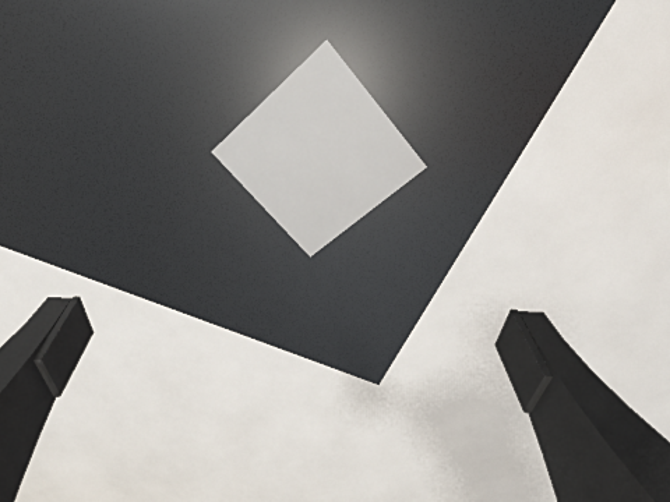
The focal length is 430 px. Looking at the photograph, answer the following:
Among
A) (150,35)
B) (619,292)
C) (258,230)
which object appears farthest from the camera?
(619,292)

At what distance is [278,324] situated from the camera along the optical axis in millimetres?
356

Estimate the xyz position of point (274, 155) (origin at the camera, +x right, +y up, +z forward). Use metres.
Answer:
(-0.043, 0.066, 0.297)

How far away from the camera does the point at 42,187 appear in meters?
0.306

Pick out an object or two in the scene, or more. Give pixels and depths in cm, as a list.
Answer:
- tile (318, 152): 29.7 cm

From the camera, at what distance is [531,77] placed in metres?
0.283

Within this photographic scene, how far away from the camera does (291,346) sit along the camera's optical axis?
365 millimetres

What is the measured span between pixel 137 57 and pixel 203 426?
32.1cm

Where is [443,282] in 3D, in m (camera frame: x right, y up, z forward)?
(0.081, -0.024, 0.341)

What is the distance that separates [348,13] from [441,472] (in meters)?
0.399

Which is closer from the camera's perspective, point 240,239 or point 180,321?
point 240,239

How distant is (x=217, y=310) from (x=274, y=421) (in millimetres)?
127

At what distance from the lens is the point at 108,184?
0.306 metres

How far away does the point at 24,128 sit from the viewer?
0.947 ft

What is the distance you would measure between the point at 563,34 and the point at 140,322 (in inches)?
14.38

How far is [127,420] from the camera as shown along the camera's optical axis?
0.400 m

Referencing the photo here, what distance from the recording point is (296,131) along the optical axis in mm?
291
